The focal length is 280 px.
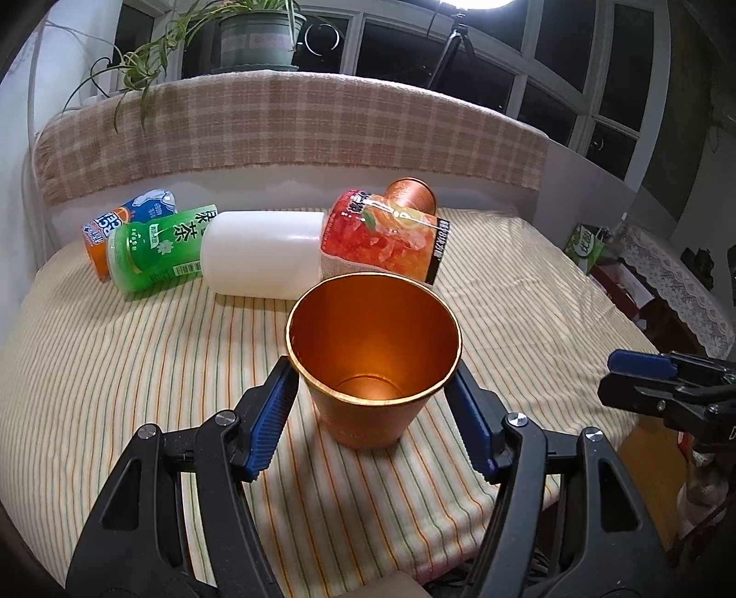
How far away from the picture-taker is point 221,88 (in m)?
0.244

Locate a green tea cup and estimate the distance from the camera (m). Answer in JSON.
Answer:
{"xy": [156, 253], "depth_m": 0.193}

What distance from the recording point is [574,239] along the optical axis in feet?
2.190

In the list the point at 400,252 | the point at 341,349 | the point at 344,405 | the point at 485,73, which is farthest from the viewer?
the point at 485,73

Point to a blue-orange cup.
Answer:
(123, 221)

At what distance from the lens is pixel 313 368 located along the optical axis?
134mm

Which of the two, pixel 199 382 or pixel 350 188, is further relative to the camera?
pixel 350 188

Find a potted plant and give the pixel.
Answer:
(258, 36)

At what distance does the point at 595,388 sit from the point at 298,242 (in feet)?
0.986

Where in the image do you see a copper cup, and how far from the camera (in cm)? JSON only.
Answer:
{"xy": [372, 363], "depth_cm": 16.3}

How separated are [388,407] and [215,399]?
0.129 metres

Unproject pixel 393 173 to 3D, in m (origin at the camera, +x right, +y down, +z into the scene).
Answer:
(0.037, -0.178, 0.404)

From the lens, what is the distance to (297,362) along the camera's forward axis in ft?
0.314

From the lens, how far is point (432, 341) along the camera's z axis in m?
0.133

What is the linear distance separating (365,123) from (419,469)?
0.389m

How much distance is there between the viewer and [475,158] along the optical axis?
425 millimetres

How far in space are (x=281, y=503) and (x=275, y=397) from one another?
8.4cm

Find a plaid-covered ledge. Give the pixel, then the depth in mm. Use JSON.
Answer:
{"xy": [294, 123], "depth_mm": 311}

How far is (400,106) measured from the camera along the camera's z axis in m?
0.334

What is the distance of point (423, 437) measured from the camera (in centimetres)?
16.0

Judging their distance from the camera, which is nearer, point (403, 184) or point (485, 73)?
point (403, 184)

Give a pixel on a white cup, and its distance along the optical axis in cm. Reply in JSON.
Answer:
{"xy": [261, 253], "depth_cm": 19.1}

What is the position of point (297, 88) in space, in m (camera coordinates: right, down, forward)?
(-0.089, -0.253, 0.280)
